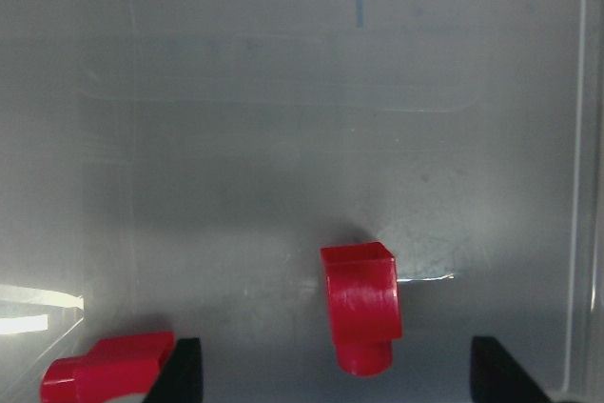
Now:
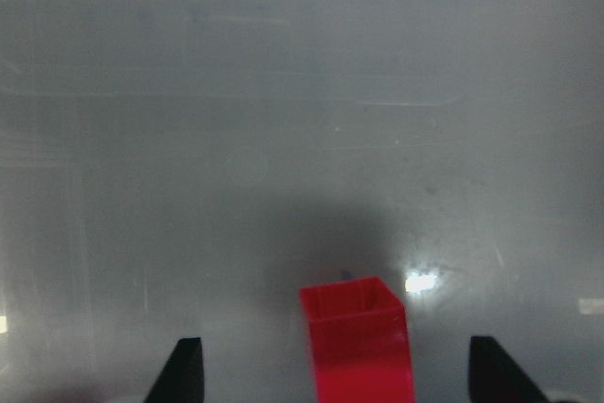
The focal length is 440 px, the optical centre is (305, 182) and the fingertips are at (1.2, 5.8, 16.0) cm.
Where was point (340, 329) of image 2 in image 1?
[346, 270]
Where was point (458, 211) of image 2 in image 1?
[446, 194]
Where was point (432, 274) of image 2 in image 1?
[423, 242]
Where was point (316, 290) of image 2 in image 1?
[332, 249]
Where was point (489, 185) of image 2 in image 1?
[471, 175]
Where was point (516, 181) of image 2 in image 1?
[494, 173]
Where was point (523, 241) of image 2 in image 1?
[498, 220]
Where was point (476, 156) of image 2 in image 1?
[460, 153]
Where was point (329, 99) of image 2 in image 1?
[347, 106]
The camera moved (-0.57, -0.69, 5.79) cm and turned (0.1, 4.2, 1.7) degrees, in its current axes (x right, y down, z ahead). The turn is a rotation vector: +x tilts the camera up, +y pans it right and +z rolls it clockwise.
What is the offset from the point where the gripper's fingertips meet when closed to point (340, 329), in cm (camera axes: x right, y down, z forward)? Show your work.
In image 1: (346, 270)
Lens distortion: small
Corrected for the turn = (346, 270) rotated by (-0.1, -4.2, -1.7) degrees = (316, 270)
Shift in y = 270 - 329 = -59 px
Pixels from centre = 270 - 182 = 88 px
Depth = (focal length * move down - pixels from centre * move ahead) / shift = (440 * (-0.69) - 88 * 5.79) / (-59) = (-303.6 - 509.52) / (-59) = -813.12 / (-59) = 13.8 cm
Right of the camera = (x - centre x) * depth / focal length = (340 - 305) * 13.8 / 440 = 1.1 cm
Down from the camera = (y - centre y) * depth / focal length = (329 - 182) * 13.8 / 440 = 4.6 cm
From the fingertips = (right, down, depth) - fingertips = (1.1, 4.6, 13.8) - (1.2, 5.8, 16.0) = (-0.1, -1.2, -2.2) cm
Would closing now pinch that exact spot? maybe
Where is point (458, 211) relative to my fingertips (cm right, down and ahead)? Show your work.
In image 1: (446, 194)
Lens distortion: small
Corrected for the turn = (446, 194) rotated by (-0.1, -4.2, -1.7) degrees = (411, 191)
Shift in x = 411 - 458 = -47 px
Pixels from centre = 411 - 305 = 106 px
Depth = (focal length * move right - pixels from centre * move ahead) / shift = (440 * (-0.57) - 106 * 5.79) / (-47) = (-250.8 - 613.74) / (-47) = -864.54 / (-47) = 18.4 cm
Right of the camera = (x - centre x) * depth / focal length = (458 - 305) * 18.4 / 440 = 6.4 cm
Down from the camera = (y - centre y) * depth / focal length = (211 - 182) * 18.4 / 440 = 1.2 cm
From the fingertips = (right, down, depth) - fingertips = (6.4, 1.2, 18.4) - (1.2, 5.8, 16.0) = (5.2, -4.6, 2.4) cm
Would closing now pinch that exact spot? no
